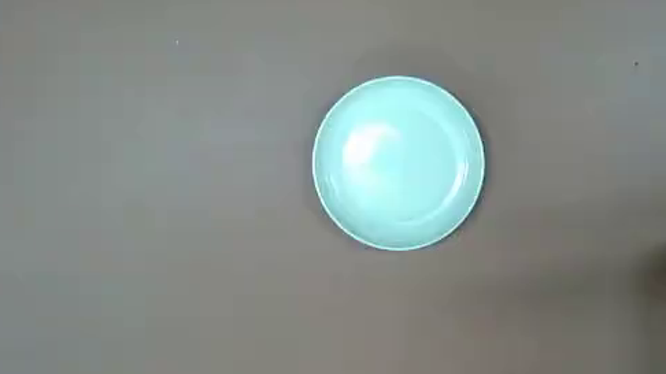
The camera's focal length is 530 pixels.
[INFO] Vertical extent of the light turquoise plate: 2.3cm
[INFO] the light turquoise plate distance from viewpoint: 63.5cm
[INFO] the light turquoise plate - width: 20.0cm
